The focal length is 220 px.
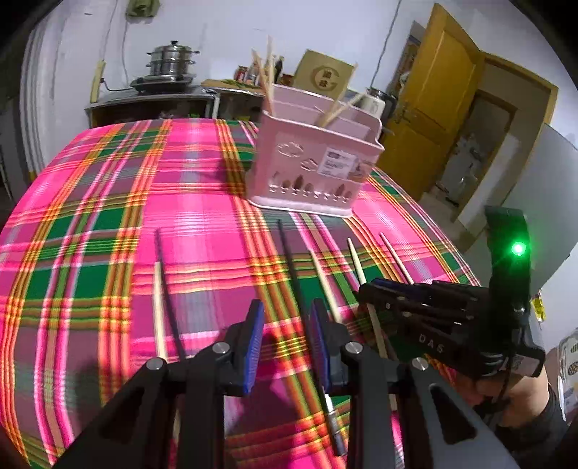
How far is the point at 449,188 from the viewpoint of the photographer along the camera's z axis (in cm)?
301.9

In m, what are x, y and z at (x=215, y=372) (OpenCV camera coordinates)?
(-0.025, 0.044, 0.066)

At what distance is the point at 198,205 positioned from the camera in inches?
9.31

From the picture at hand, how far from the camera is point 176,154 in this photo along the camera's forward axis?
311 mm

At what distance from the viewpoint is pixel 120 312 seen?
130mm

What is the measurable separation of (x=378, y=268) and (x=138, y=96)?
1218mm

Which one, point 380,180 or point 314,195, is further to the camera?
point 380,180

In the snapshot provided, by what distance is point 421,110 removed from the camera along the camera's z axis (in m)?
1.170

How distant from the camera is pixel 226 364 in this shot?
7.4cm

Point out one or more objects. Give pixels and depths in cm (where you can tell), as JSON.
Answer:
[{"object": "black chopstick", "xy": [293, 267], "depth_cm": 21.1}, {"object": "cardboard box", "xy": [323, 78], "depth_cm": 90.6}, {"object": "pink utensil holder", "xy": [314, 162], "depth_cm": 23.4}, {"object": "steel steamer pot", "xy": [172, 63]}, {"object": "yellow door", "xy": [441, 97], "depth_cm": 109.2}]

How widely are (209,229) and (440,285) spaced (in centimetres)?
24.1

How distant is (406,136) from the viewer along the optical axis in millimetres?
1331

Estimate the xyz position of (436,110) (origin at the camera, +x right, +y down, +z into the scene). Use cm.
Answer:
(117.7, -107.2, 117.9)

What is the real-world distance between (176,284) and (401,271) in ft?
0.818

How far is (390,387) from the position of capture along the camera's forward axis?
6.0 cm

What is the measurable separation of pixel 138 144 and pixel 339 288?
1.376ft

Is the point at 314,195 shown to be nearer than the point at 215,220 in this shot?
No

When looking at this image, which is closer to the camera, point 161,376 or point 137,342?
point 161,376
